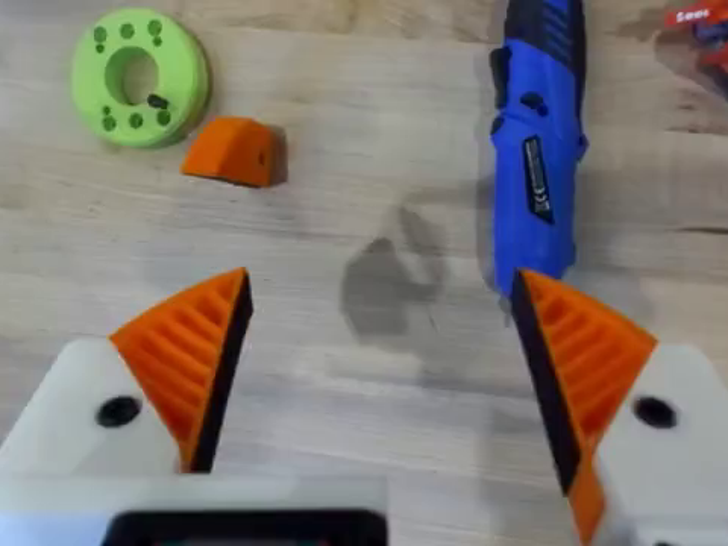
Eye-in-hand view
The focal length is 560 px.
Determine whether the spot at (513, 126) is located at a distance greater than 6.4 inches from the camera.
Yes

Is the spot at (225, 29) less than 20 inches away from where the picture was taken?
Yes

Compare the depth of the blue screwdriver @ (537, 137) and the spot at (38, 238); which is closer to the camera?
The blue screwdriver @ (537, 137)

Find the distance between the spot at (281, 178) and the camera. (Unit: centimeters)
Roughly 37.3 centimeters

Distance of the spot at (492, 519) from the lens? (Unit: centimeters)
Roughly 37.4 centimeters

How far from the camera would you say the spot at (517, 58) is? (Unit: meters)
Roughly 0.313 meters

